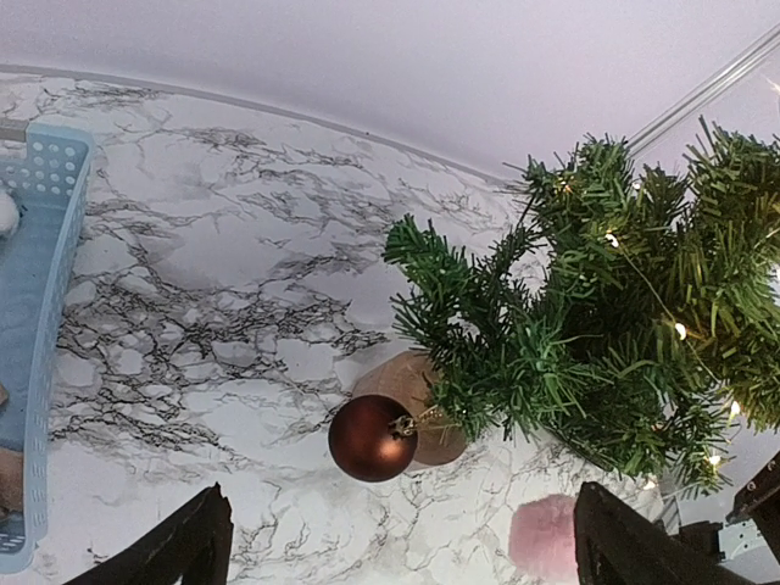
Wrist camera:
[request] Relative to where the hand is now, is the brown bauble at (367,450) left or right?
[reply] left
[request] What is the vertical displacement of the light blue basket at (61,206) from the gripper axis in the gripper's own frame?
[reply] up by 1.9in
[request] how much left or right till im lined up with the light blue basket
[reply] left by 11.7in
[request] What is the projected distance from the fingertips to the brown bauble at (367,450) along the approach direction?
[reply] 3.2in
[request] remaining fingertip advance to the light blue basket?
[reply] 8.5in
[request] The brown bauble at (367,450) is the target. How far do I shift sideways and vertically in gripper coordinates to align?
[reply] left by 0.6in, then down by 2.3in
